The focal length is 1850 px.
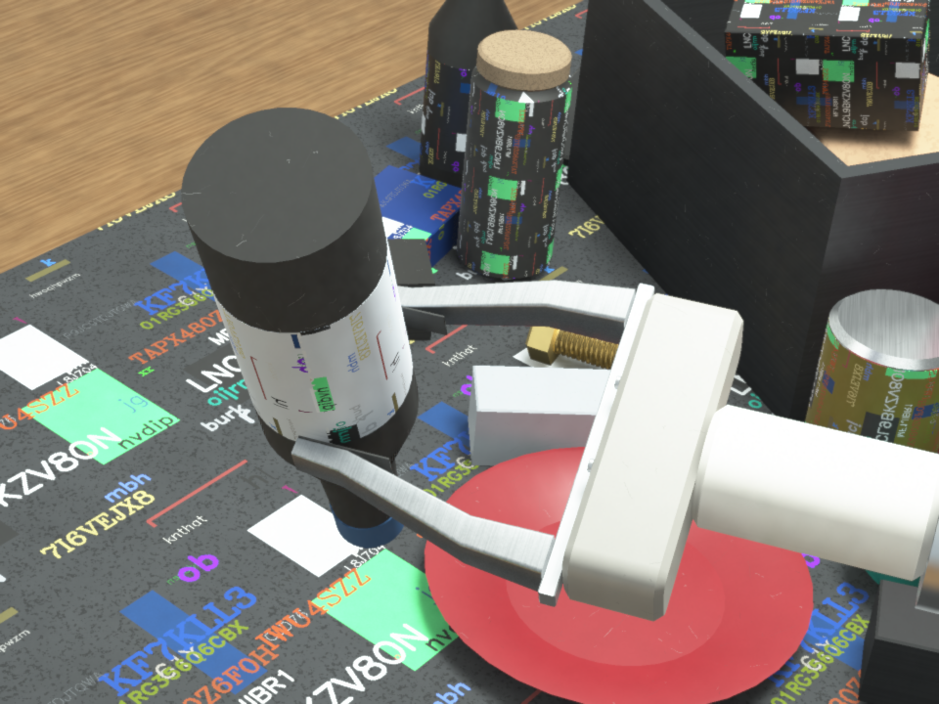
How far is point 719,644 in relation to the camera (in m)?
0.929

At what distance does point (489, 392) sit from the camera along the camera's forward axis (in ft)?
3.385

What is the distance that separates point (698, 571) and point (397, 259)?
0.936ft

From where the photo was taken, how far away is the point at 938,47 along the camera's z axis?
1369 mm

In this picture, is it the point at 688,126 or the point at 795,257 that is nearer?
the point at 795,257

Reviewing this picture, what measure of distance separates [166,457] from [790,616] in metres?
0.350

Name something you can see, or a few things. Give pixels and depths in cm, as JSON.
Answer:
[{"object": "block", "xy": [530, 410], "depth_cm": 102.1}, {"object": "jar", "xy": [514, 154], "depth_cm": 114.0}]

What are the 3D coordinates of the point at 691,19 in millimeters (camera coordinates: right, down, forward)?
(151, -227, 1262)

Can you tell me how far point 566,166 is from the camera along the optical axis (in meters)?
1.330

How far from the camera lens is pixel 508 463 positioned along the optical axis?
101.7 centimetres

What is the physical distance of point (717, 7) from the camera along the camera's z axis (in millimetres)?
1266

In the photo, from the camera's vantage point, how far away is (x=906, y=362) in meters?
0.966

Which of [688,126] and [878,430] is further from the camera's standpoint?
[688,126]

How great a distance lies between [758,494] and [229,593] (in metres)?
0.399

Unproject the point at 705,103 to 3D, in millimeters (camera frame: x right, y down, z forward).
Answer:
(142, -150, 1114)

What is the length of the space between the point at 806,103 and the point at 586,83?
0.155 meters

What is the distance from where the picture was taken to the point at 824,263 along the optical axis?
40.42 inches

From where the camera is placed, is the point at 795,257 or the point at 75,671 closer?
the point at 75,671
